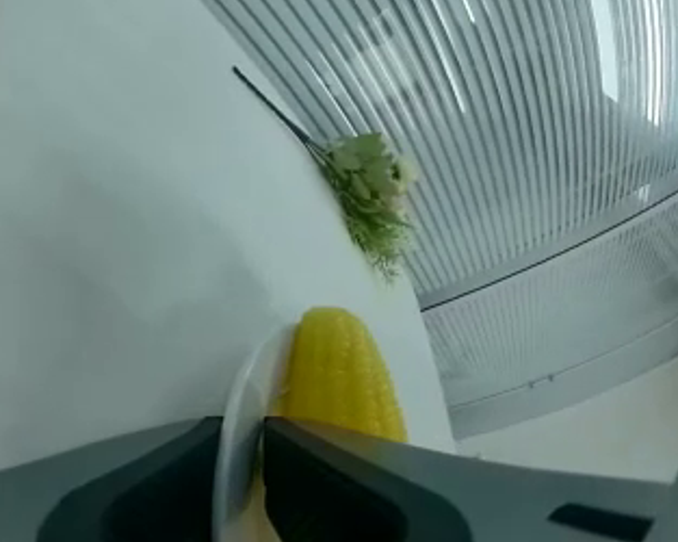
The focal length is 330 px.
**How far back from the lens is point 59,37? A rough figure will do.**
approx. 92 mm

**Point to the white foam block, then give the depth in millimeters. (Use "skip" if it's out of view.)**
skip

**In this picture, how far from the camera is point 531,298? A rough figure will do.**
approx. 932 mm

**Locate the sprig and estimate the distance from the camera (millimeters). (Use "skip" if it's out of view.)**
367,191, 405 mm

